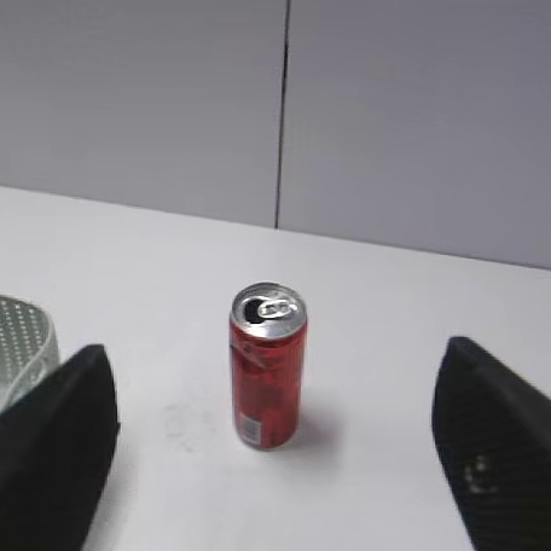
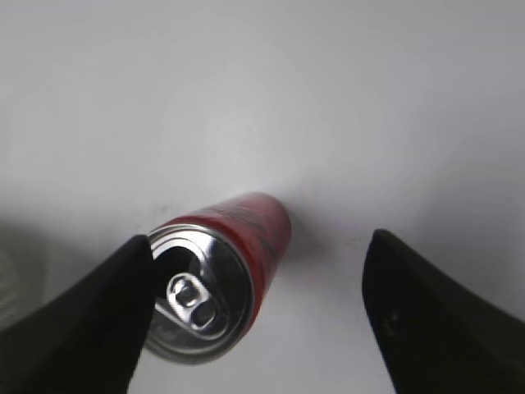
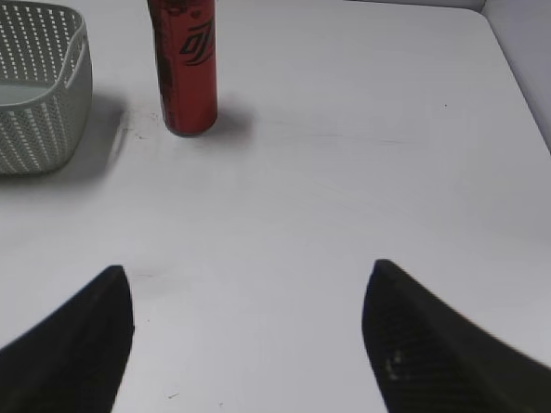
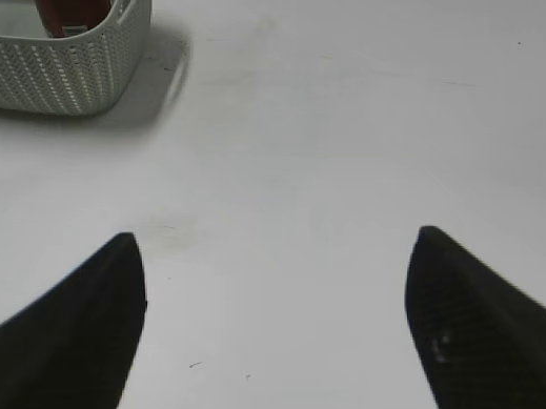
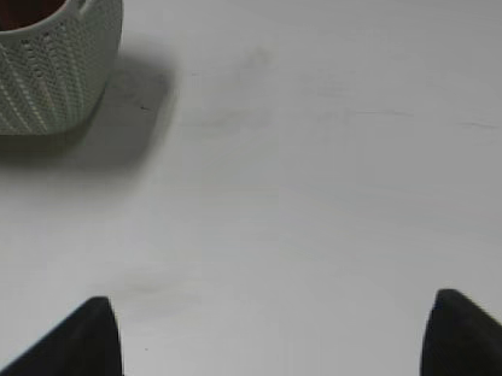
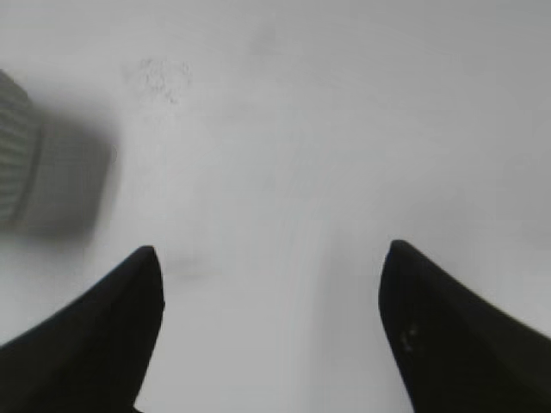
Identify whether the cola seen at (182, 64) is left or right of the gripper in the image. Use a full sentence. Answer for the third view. Aligning the TCP with the cola seen at (182, 64) requires a shift to the left.
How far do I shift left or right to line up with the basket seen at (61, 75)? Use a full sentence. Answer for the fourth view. With respect to the gripper tips, the lateral displacement of the basket seen at (61, 75) is 5.6in left.
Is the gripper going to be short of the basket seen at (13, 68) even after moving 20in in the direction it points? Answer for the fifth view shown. no
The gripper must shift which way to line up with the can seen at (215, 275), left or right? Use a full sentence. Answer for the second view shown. With the gripper as reference, the can seen at (215, 275) sits to the left.
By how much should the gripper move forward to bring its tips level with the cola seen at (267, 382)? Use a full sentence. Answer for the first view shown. The approach-axis offset between the TCP and the cola seen at (267, 382) is 9.7in.
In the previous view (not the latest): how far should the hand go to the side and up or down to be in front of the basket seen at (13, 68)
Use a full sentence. To point right at the basket seen at (13, 68), I need to shift 5.4in left and 0.6in up.
